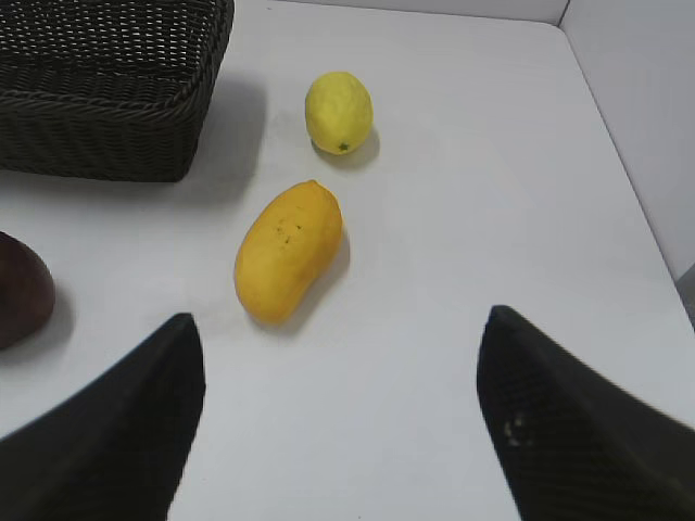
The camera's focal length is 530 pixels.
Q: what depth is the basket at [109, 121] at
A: Maybe 0.384m.
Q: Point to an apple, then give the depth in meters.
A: [23, 294], 0.338m
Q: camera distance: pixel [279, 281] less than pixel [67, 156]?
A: yes
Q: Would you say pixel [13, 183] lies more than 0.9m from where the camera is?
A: no
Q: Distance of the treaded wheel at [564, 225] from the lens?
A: I don't see a treaded wheel.
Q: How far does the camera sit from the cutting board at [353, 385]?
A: This image doesn't seem to have a cutting board in it.
